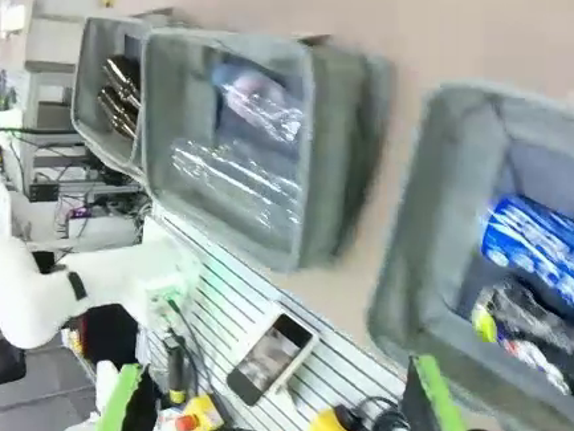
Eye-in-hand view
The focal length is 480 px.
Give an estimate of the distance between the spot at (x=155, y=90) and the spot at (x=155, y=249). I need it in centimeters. Roughly 47.3 centimeters in a straight line.
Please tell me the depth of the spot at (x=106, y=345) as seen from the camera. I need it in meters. Depth: 2.275 meters.
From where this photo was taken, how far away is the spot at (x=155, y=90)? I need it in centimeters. Approximately 58.7 centimeters.
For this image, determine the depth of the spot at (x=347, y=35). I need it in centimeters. 47.9 centimeters or so.
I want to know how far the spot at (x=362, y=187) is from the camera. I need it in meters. The depth is 0.472 meters.
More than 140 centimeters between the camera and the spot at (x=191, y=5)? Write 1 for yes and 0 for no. 0
